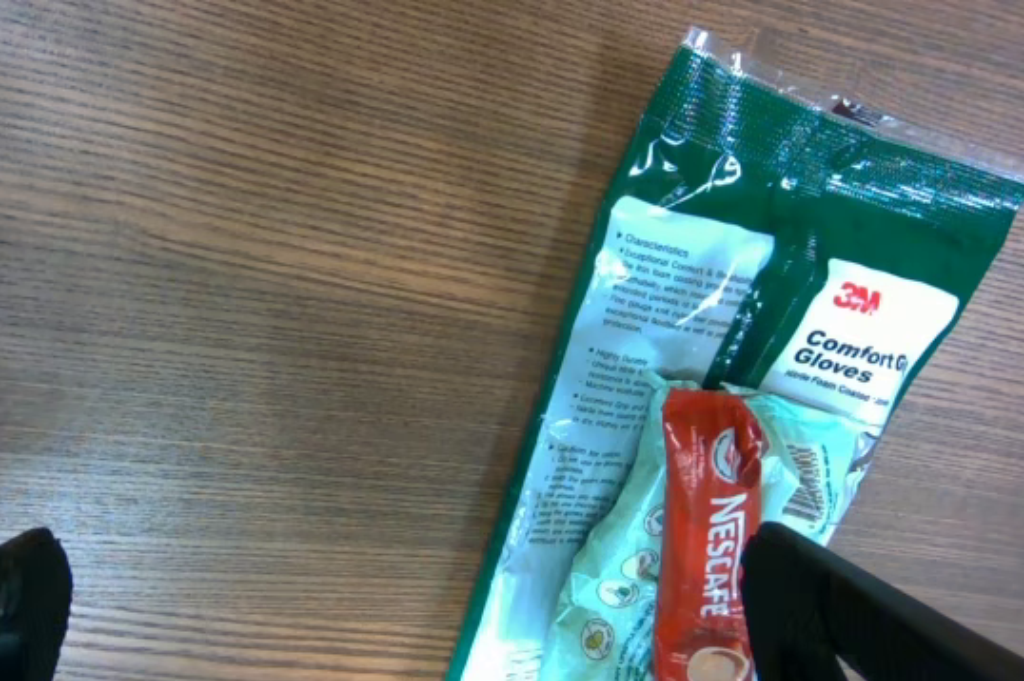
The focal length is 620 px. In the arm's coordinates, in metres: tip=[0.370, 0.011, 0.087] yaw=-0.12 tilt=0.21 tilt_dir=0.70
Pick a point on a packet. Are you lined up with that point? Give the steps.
Packet: pixel (796, 238)
Going straight down, the gripper lands at: (371, 357)
Error right in the image ≈ 0.128 m
Error up in the image ≈ 0.038 m
Image right, in the arm's axes = (cos(yaw), sin(yaw)) = (cos(-0.12), sin(-0.12)) = (0.993, -0.120)
Image up, in the arm's axes = (-sin(yaw), cos(yaw)) = (0.120, 0.993)
Move = error right · image right + error up · image up = 0.128 · (0.993, -0.120) + 0.038 · (0.120, 0.993) = (0.132, 0.022) m
Goal = tip + move = (0.370, 0.011) + (0.132, 0.022) = (0.502, 0.033) m
Distance to move = √(0.132² + 0.022²) = 0.134 m
Lined up (within 0.02 m)? 0.134 ≥ 0.02, so no
